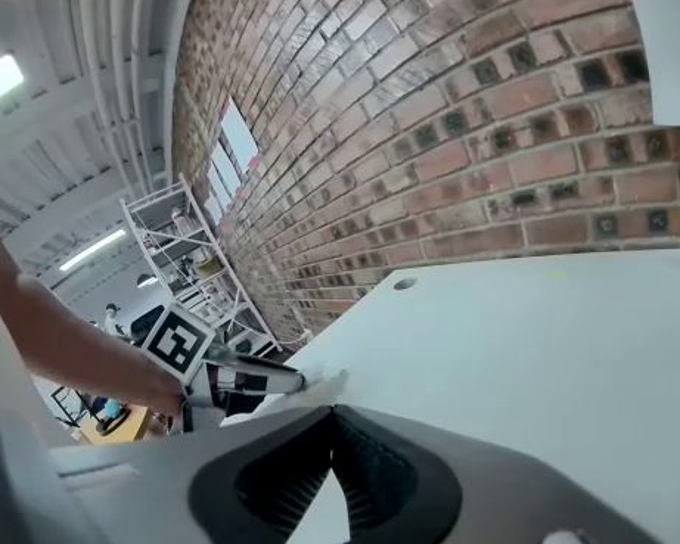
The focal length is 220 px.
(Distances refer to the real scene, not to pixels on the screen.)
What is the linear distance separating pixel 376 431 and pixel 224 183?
1.491 meters

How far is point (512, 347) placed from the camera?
0.706 feet

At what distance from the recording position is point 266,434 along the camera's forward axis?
0.219ft

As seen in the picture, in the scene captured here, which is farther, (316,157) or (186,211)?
(186,211)

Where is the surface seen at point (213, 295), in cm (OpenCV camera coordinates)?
(-133.0, 22.6, 212.8)

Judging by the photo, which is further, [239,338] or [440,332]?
[239,338]

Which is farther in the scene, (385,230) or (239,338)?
(239,338)

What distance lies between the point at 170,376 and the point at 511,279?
52.2 centimetres

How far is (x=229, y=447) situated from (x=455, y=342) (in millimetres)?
291

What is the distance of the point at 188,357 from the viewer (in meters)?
0.193

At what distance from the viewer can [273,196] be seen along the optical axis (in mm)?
932

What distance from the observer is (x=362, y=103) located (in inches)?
18.63

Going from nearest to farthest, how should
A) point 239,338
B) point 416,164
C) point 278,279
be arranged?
point 416,164 → point 278,279 → point 239,338

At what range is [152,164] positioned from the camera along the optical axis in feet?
7.786

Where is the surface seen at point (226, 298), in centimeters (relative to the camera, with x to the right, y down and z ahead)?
(-120.3, 26.3, 218.2)

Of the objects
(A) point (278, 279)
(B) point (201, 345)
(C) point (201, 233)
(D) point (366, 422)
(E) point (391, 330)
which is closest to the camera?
(D) point (366, 422)

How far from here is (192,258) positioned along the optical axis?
2060mm

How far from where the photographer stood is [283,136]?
705mm

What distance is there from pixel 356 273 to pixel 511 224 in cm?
50.8

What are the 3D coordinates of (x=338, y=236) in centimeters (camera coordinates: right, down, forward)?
(-0.5, -12.2, 76.7)

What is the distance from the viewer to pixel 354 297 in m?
0.867

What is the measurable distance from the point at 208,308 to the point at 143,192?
217.3 centimetres

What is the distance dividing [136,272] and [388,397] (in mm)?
5511
